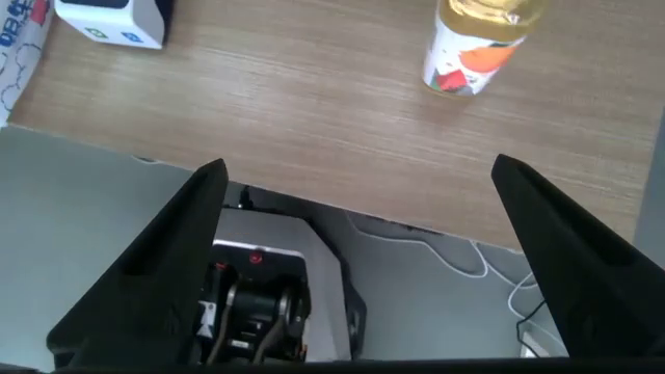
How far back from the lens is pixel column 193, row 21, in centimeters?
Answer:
Depth: 35.6 centimeters.
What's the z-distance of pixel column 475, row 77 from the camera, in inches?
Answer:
10.4 inches from the camera.
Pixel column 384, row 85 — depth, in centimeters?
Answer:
I'd estimate 32.3 centimeters.
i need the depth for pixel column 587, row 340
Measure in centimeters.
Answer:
Looks like 7.5 centimeters.
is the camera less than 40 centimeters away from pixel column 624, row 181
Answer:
yes
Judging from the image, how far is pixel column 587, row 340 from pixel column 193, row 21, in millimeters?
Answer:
About 404 millimeters, straight-line.
